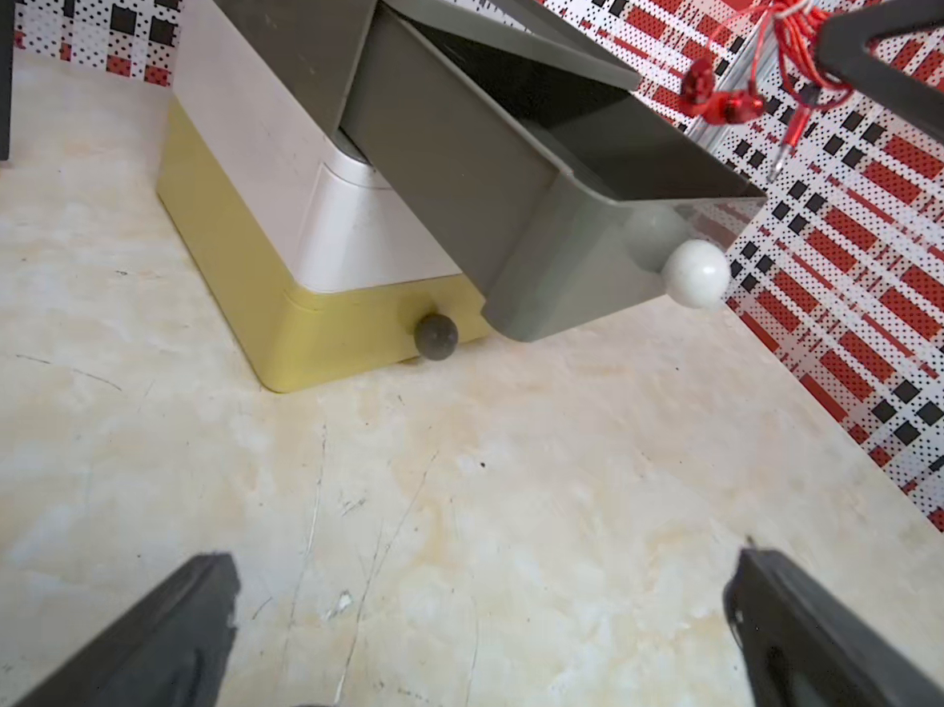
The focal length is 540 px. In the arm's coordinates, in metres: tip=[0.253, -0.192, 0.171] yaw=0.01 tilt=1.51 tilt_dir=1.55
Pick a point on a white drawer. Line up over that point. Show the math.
White drawer: pixel (248, 75)
Where the gripper would land: below the picture
Gap right in the picture ≈ -0.125 m
Gap up in the picture ≈ 0.238 m
Picture right, in the arm's axes = (cos(yaw), sin(yaw)) = (cos(0.01), sin(0.01)) = (1.000, 0.010)
Picture up, in the arm's axes = (-sin(yaw), cos(yaw)) = (-0.010, 1.000)
Move = gap right · picture right + gap up · picture up = -0.125 · (1.000, 0.010) + 0.238 · (-0.010, 1.000) = (-0.127, 0.237) m
Goal = tip + move = (0.253, -0.192) + (-0.127, 0.237) = (0.126, 0.045) m
Distance to move = √((-0.127)² + 0.237²) = 0.269 m
Lined up before the move (within 0.02 m)? 0.269 ≥ 0.02, so no
